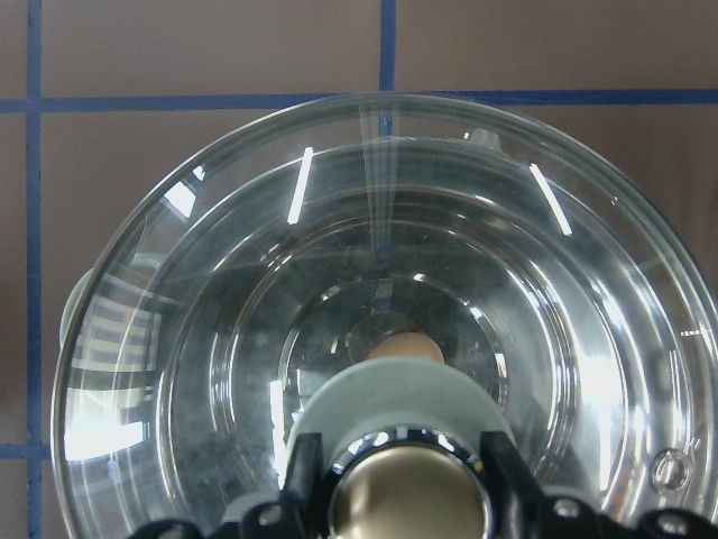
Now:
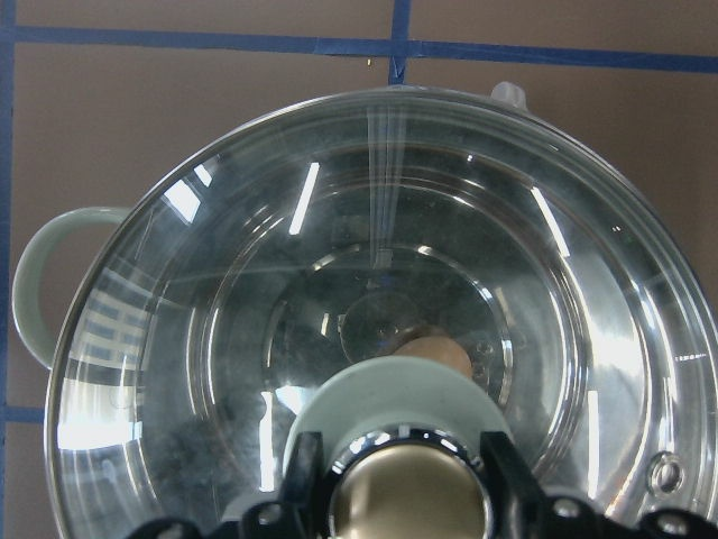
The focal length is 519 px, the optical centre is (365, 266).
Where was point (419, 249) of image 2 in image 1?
[415, 277]
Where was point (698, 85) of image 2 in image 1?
[663, 116]
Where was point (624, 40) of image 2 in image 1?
[592, 80]
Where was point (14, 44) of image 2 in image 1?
[39, 114]
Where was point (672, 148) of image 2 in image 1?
[644, 175]
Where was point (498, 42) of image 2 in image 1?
[477, 88]
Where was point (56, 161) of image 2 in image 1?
[81, 217]
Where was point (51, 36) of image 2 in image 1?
[73, 106]
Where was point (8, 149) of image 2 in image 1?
[37, 209]
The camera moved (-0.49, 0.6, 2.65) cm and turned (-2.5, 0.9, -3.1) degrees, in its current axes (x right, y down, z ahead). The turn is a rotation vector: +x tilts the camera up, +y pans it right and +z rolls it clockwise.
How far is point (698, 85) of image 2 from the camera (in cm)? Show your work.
In image 1: (663, 116)
Lens distortion: small
With the camera's turn undone = (663, 116) rotated by (2.5, -0.9, 3.1) degrees = (664, 109)
Parallax in x = 664 - 698 = -34 px
Pixels from centre = 664 - 365 = 299 px
Depth = (focal length * move right - pixels from centre * move ahead) / parallax = (519 * (-0.49) - 299 * 2.65) / (-34) = (-254.31 - 792.35) / (-34) = -1046.66 / (-34) = 30.8 cm
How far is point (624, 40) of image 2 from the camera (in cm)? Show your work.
In image 1: (592, 80)
Lens distortion: small
With the camera's turn undone = (592, 80) rotated by (2.5, -0.9, 3.1) degrees = (596, 68)
Parallax in x = 596 - 624 = -28 px
Pixels from centre = 596 - 365 = 231 px
Depth = (focal length * move right - pixels from centre * move ahead) / parallax = (519 * (-0.49) - 231 * 2.65) / (-28) = (-254.31 - 612.15) / (-28) = -866.46 / (-28) = 30.9 cm
